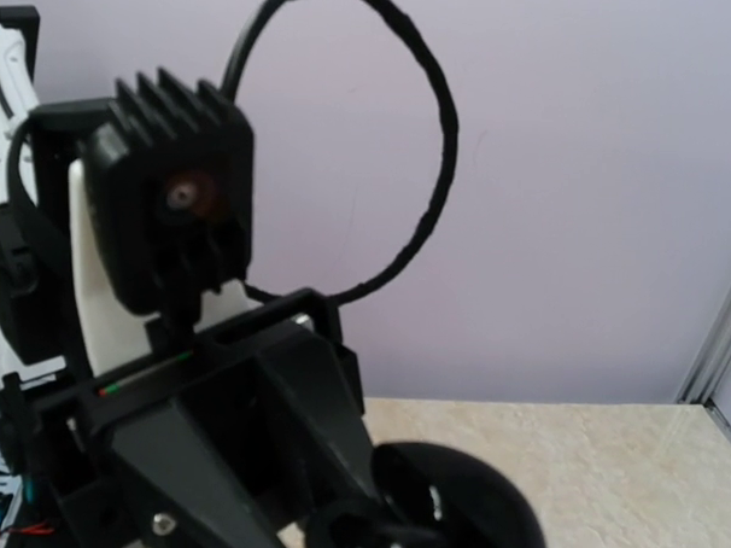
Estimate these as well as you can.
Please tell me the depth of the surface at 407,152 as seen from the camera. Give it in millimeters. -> It's 605 millimeters away.
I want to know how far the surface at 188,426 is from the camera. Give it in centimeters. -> Depth: 14.3 centimeters.
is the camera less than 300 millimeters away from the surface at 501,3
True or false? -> False.
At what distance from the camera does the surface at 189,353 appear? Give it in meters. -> 0.172 meters from the camera.
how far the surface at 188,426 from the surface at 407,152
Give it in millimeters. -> Looks like 496 millimeters.
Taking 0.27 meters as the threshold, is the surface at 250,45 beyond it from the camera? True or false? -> False.
